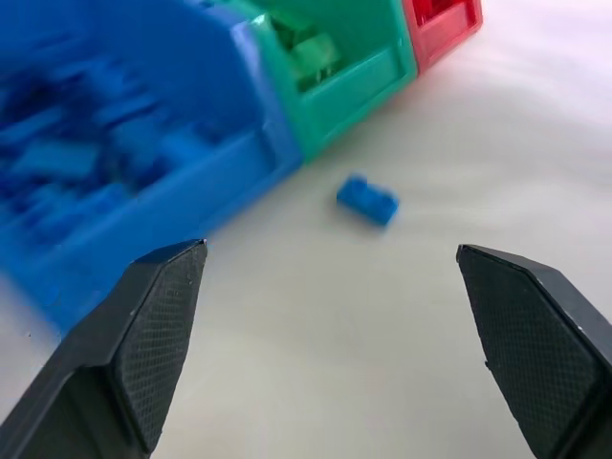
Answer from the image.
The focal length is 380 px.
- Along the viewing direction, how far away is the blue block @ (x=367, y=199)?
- The camera is 19.2 centimeters from the blue block @ (x=367, y=199).
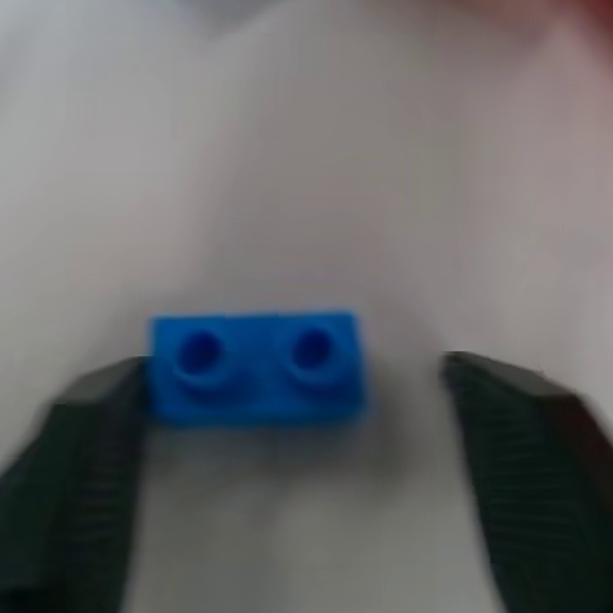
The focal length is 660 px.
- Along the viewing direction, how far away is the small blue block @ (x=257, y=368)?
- The camera is 9.9 centimeters from the small blue block @ (x=257, y=368).
